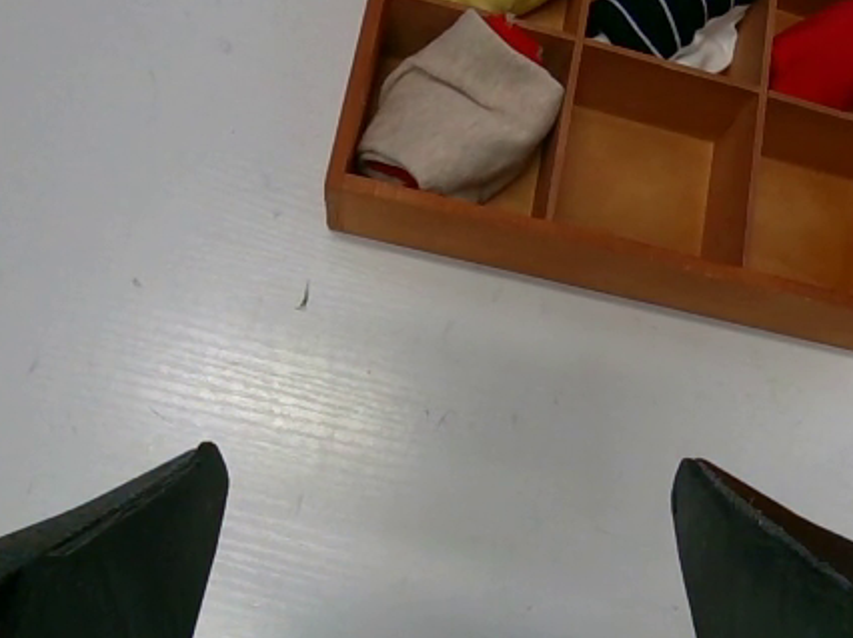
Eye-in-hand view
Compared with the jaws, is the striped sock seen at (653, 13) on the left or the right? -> right
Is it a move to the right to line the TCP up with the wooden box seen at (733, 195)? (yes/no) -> yes
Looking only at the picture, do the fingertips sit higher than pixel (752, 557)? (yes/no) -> yes
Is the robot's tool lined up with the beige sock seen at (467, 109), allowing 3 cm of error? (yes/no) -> no
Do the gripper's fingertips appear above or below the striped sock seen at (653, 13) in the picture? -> below
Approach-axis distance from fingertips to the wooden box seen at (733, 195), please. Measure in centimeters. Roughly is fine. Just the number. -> 20
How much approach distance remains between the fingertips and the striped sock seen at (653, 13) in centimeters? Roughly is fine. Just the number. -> 26
